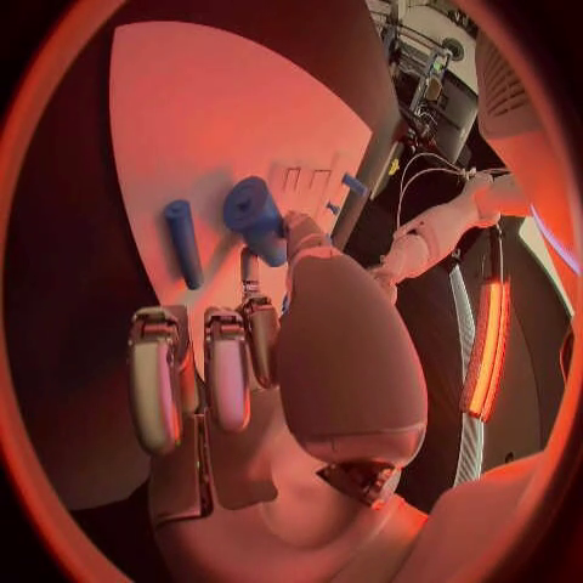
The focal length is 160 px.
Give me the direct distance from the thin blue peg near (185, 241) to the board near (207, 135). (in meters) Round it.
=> 0.05
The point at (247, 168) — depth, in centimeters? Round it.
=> 10
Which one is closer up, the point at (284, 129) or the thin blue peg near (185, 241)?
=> thin blue peg near (185, 241)
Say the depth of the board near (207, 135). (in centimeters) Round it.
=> 7
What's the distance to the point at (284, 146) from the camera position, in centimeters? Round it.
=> 12
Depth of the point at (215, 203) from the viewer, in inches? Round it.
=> 4
